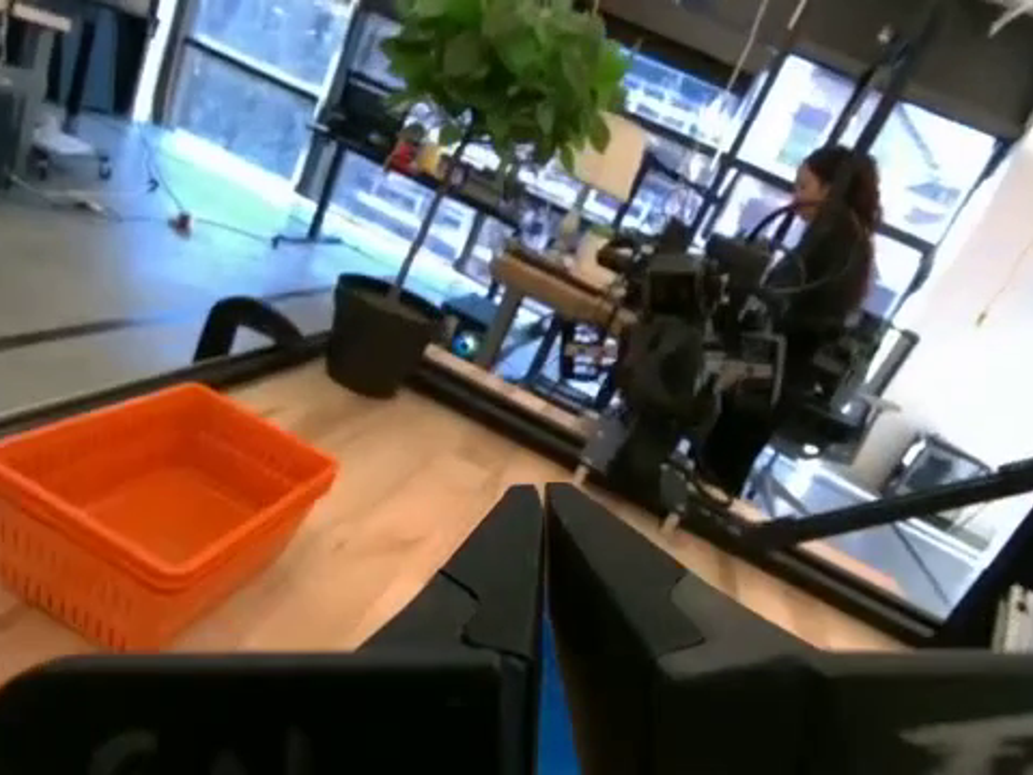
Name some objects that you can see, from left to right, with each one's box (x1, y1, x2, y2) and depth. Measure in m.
1. black office chair: [192, 297, 303, 364]; 0.700 m
2. potted green plant: [327, 0, 626, 396]; 0.581 m

